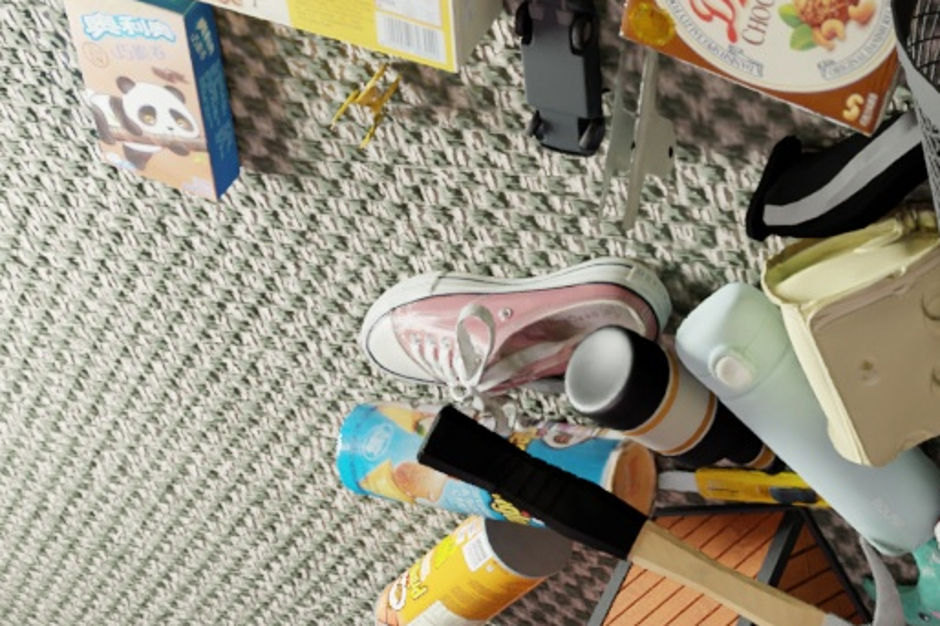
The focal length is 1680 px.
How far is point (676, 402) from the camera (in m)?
1.028
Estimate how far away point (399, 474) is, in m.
1.155
